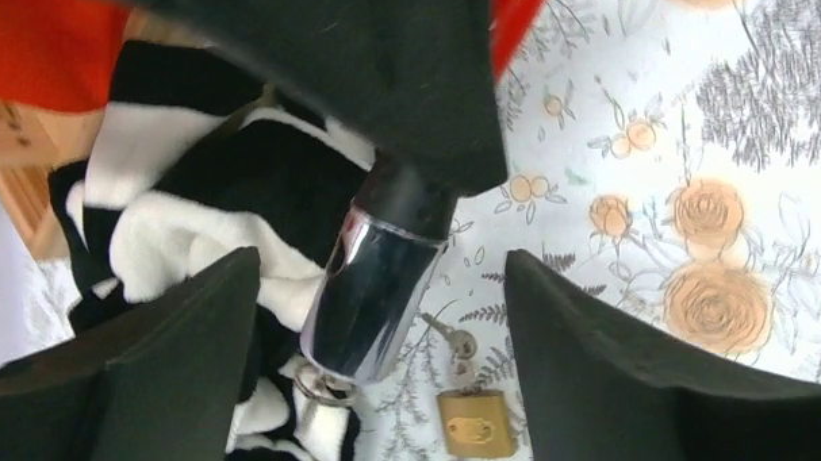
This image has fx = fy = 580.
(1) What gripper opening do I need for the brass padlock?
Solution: The brass padlock is approximately 35mm in width.
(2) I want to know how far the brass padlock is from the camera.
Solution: The distance from the camera to the brass padlock is 293mm.
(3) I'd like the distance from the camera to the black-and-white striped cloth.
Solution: Measured from the camera, the black-and-white striped cloth is 277mm away.
